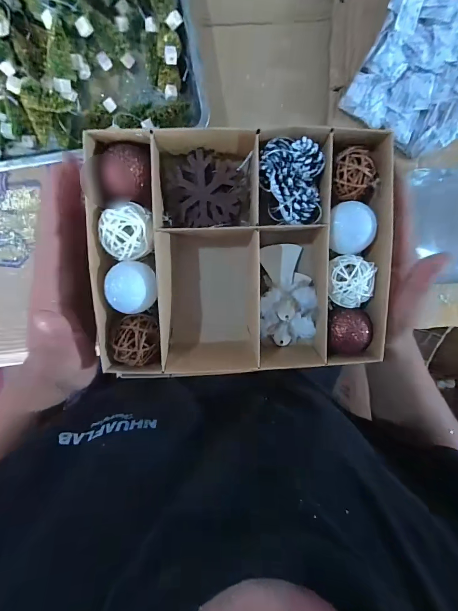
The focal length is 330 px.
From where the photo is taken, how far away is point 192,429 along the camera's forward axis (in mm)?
257

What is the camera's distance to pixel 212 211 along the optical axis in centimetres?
24.8

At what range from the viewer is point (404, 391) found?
0.32 meters

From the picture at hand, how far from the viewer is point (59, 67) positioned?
0.42 m

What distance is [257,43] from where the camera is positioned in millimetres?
507

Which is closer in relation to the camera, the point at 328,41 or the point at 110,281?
the point at 110,281

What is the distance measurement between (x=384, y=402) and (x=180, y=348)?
0.21m

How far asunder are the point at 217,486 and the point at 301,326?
135mm

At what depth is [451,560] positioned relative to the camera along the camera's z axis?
19.4 centimetres

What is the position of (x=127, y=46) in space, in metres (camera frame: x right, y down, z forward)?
(-0.146, -0.372, 0.469)

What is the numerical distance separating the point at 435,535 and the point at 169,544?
0.17 m

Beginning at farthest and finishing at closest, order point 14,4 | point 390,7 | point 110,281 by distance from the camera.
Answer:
point 390,7 > point 14,4 > point 110,281

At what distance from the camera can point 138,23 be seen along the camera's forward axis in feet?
1.50

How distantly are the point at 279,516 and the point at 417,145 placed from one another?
1.832 feet

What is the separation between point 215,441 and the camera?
24.7cm

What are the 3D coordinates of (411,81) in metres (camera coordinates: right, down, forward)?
(0.274, -0.335, 0.487)

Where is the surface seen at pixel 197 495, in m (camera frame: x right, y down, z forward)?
(-0.020, 0.117, 0.202)

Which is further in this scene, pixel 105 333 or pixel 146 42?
pixel 146 42

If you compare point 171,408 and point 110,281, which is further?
point 171,408

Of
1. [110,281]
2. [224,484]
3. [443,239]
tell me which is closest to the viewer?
[224,484]

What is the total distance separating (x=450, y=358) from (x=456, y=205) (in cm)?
101.4

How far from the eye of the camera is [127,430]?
0.833 feet

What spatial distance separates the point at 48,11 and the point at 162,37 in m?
0.14
